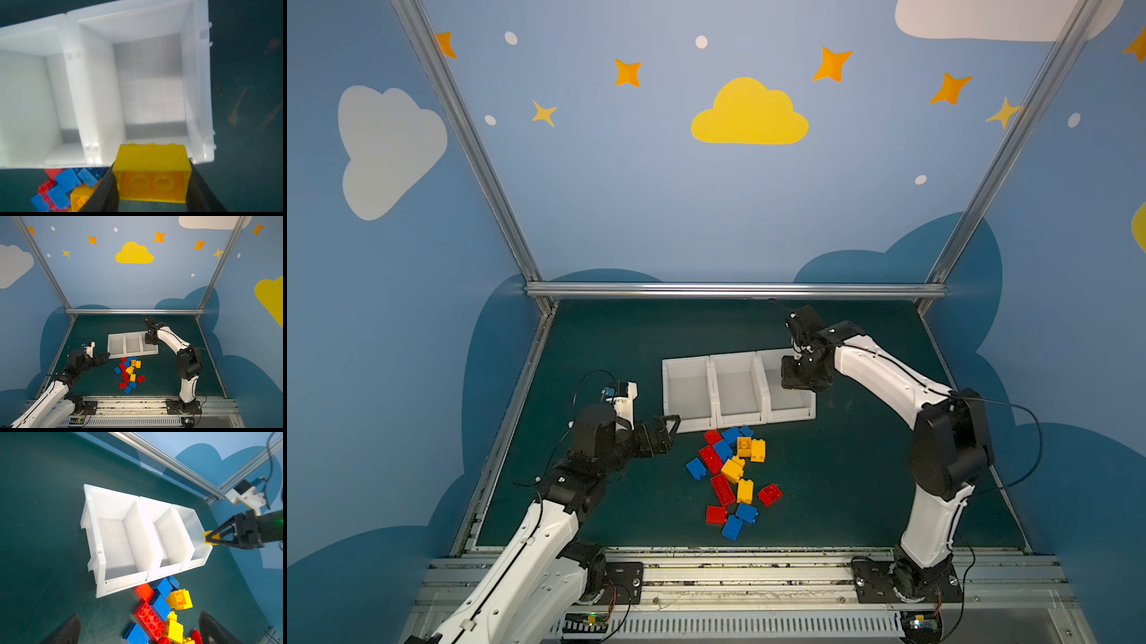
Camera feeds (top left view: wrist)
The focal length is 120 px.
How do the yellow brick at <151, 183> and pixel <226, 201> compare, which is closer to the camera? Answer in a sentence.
Between the yellow brick at <151, 183> and pixel <226, 201>, the one more in the foreground is the yellow brick at <151, 183>.
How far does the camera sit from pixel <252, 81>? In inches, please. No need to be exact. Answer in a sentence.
Pixel <252, 81> has a depth from the camera of 6 inches.
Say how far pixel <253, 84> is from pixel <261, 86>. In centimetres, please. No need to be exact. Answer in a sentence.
Pixel <253, 84> and pixel <261, 86> are 1 centimetre apart.
